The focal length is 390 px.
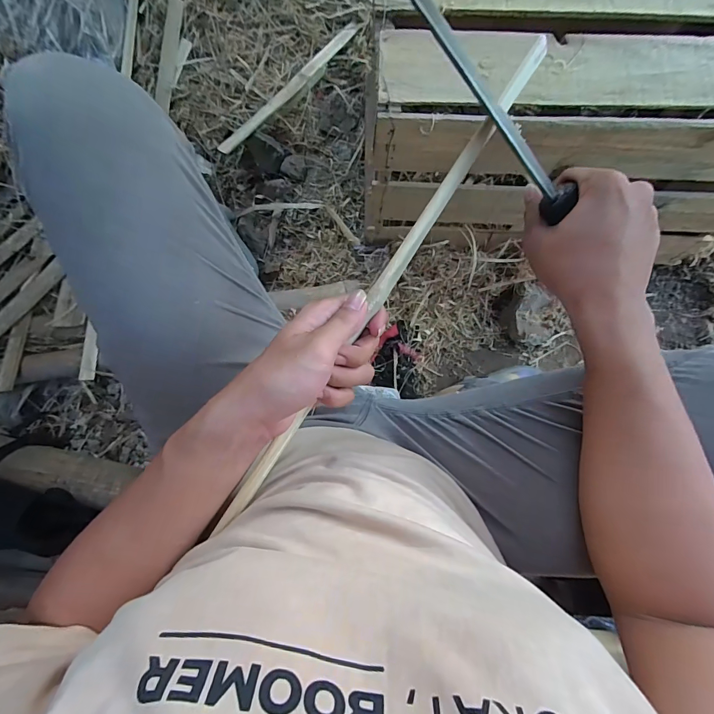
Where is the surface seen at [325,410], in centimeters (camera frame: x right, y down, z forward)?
(-3.5, 5.7, 42.5)

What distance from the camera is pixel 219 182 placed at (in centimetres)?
80.4

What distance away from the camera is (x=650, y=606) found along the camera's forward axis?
10.61 inches

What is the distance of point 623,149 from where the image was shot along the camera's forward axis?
1.536ft

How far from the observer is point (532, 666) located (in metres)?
0.173

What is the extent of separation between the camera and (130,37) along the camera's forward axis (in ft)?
2.570

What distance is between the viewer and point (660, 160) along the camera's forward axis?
1.606 ft

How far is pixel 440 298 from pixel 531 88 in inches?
12.63

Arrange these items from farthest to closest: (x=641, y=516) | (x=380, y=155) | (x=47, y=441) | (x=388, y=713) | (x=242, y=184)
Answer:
(x=242, y=184) → (x=47, y=441) → (x=380, y=155) → (x=641, y=516) → (x=388, y=713)

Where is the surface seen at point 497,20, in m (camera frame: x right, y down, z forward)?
(0.163, -0.391, 0.456)

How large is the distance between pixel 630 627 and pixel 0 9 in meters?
1.161

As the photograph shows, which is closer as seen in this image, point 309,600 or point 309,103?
point 309,600

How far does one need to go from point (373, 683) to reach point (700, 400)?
317mm

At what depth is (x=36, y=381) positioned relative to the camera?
683 mm

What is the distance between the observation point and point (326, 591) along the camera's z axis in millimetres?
203

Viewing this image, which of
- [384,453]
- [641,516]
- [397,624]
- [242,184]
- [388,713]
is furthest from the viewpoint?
[242,184]

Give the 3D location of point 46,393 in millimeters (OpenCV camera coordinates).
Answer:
(-552, 65, 698)

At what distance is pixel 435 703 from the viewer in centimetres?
16.1

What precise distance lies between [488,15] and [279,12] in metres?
0.618

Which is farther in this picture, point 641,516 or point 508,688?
point 641,516

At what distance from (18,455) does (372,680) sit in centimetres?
69.8

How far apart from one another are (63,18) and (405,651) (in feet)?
3.385

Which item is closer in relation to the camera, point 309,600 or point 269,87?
point 309,600
